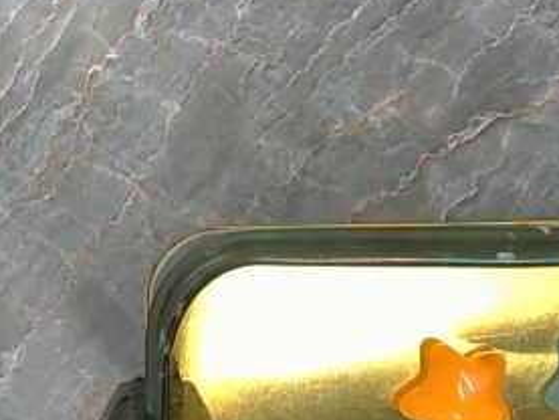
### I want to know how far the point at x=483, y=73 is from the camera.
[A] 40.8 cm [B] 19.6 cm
B

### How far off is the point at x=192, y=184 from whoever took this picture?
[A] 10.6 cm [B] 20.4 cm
B

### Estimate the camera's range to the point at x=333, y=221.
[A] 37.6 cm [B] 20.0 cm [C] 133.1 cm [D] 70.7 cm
B

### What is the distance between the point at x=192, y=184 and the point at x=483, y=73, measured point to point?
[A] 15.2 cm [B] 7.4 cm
B

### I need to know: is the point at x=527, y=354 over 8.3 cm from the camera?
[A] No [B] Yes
B

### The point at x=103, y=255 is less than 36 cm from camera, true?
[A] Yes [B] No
A

